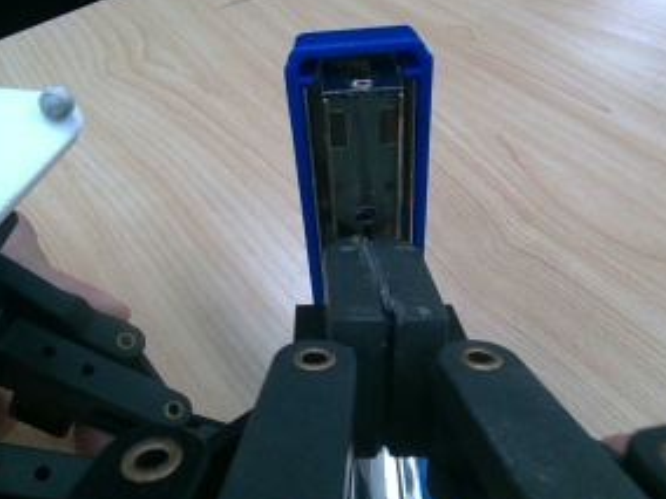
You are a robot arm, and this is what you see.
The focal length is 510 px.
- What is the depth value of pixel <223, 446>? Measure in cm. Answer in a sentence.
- Pixel <223, 446> has a depth from the camera of 6.2 centimeters.
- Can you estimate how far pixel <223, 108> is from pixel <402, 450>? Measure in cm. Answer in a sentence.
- Between pixel <402, 450> and pixel <223, 108>, the distance is 24.0 centimeters.
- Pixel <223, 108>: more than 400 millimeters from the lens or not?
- no
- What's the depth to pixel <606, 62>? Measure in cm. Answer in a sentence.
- Pixel <606, 62> is at a depth of 28.9 centimeters.
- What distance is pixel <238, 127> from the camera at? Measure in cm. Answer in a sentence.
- The distance between the lens and pixel <238, 127> is 27.2 centimeters.
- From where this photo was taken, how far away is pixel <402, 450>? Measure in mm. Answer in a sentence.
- From where the picture was taken, pixel <402, 450> is about 81 millimeters away.
